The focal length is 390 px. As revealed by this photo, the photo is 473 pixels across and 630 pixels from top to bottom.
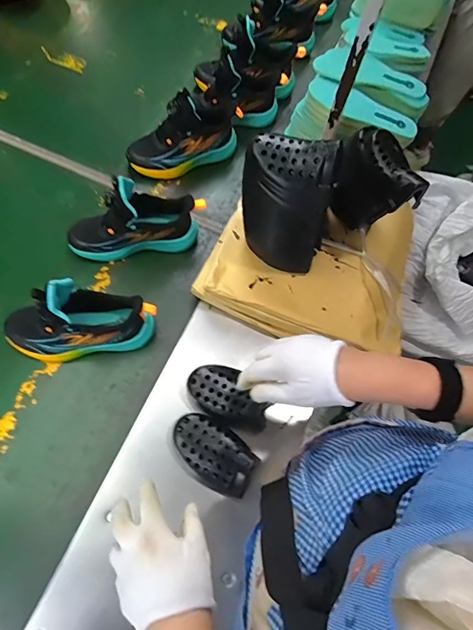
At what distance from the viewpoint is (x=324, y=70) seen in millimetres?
695

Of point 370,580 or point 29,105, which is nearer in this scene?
point 370,580

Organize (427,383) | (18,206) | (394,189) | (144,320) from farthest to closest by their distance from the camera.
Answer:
1. (18,206)
2. (144,320)
3. (394,189)
4. (427,383)

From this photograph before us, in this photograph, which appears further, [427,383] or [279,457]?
[279,457]

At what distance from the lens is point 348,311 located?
0.620m

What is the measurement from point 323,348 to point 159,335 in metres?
0.327

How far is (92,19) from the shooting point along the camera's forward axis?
3.004 feet

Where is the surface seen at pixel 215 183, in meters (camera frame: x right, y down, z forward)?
(-0.043, -0.270, 0.803)

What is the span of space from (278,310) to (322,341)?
0.198m

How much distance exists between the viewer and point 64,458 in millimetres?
568

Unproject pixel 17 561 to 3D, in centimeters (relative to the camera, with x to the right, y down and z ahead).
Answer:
(-29.3, 33.0, 52.3)

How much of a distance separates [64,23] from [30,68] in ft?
0.569

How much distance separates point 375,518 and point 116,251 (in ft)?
1.798

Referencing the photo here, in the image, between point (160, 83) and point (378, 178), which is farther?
point (160, 83)

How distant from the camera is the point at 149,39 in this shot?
900mm

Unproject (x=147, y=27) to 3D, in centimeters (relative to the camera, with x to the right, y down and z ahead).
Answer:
(-20.8, -67.3, 91.4)

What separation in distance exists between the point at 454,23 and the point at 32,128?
117.1 cm

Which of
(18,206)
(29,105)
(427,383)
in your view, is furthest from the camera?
(29,105)

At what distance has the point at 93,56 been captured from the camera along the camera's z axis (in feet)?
2.860

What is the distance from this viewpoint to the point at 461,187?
922 millimetres

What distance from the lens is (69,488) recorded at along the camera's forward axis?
21.90 inches

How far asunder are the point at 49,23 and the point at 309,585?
3.874 ft

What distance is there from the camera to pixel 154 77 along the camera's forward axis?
864 millimetres
